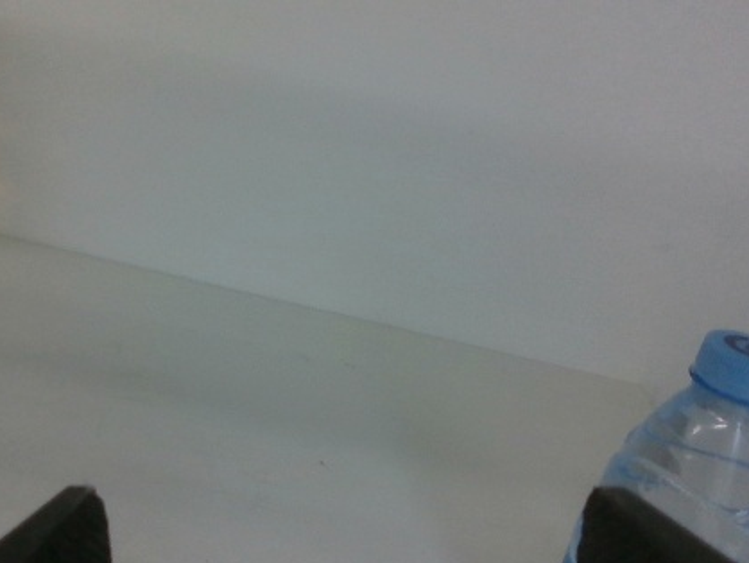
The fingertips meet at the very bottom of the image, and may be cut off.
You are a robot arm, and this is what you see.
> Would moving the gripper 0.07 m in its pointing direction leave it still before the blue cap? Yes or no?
Yes.
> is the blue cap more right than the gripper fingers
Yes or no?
Yes.
